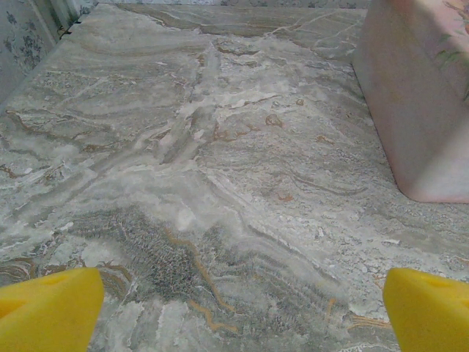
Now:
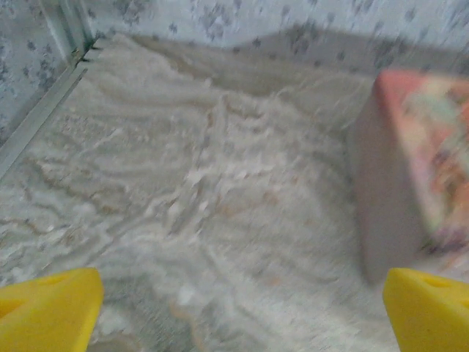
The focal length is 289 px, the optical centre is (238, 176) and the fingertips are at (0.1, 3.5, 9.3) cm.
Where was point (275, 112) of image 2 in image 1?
[271, 48]
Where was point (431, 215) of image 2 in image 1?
out of view
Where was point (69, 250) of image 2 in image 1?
[49, 189]
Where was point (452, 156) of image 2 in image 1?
out of view
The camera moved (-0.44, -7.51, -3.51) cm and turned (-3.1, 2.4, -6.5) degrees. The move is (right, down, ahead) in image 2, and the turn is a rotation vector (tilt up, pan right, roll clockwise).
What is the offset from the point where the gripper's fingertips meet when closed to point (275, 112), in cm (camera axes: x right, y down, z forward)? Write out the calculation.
In image 1: (271, 48)
Lens distortion: small
Without the rotation = (271, 48) rotated by (3.1, -2.4, 6.5) degrees = (275, 34)
Disparity in y = 34 - 112 = -78 px
Pixels from centre = 34 - 176 = -142 px
Depth = (focal length × move down - pixels from centre × move ahead) / disparity = (289 × (-7.51) - (-142) × (-3.51)) / (-78) = (-2170.39 - 498.42) / (-78) = -2668.81 / (-78) = 34.2 cm
Right of the camera = (x - centre x) × depth / focal length = (275 - 238) × 34.2 / 289 = 4.4 cm
Down from the camera = (y - centre y) × depth / focal length = (112 - 176) × 34.2 / 289 = -7.6 cm
From the fingertips = (right, down, depth) - fingertips = (4.4, -7.6, 34.2) - (0.1, 3.5, 9.3) = (4.3, -11.1, 24.9) cm
Between the fingers? no
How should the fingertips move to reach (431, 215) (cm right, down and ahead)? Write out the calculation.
In image 1: out of view, so can't triangulate
Estimated depth ≈ 16.8 cm
Right of the camera ≈ 11.4 cm
Down from the camera ≈ 2.3 cm
From the fingertips = (right, down, depth) - fingertips = (11.4, 2.3, 16.8) - (0.1, 3.5, 9.3) = (11.3, -1.2, 7.5) cm
Between the fingers? no
